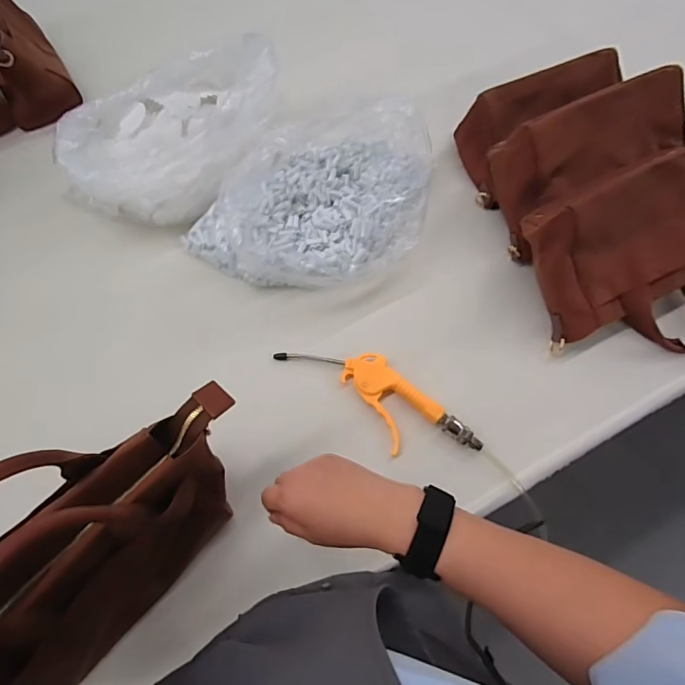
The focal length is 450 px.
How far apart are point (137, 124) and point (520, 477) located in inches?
28.73

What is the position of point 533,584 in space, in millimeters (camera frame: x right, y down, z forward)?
(132, 169, 322)

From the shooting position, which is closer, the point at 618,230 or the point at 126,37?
the point at 618,230

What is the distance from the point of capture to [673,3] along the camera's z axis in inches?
40.69

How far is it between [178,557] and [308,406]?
23.0cm

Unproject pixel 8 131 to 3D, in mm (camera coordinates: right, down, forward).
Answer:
(-630, -396, 795)

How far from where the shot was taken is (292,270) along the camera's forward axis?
62.5 cm

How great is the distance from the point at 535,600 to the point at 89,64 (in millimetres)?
1199

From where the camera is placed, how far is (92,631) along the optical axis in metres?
0.407

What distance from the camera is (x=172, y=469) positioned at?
39.5 centimetres

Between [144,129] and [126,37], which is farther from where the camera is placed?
[126,37]

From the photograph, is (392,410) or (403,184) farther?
(403,184)

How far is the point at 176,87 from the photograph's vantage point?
690mm

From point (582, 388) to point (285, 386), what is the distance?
1.288 ft

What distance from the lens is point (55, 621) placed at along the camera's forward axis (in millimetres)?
343

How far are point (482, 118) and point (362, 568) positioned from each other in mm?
660

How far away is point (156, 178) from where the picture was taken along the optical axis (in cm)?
60.6

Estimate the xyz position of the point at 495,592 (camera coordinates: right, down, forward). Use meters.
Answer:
(0.107, 0.178, 0.326)

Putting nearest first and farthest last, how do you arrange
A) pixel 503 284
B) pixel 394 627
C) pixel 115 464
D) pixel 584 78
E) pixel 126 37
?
pixel 394 627 < pixel 115 464 < pixel 503 284 < pixel 584 78 < pixel 126 37

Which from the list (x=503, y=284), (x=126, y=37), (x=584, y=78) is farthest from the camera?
(x=126, y=37)

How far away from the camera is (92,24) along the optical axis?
896 mm

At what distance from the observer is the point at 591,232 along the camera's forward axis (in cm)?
57.9

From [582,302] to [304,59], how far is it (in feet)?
3.417
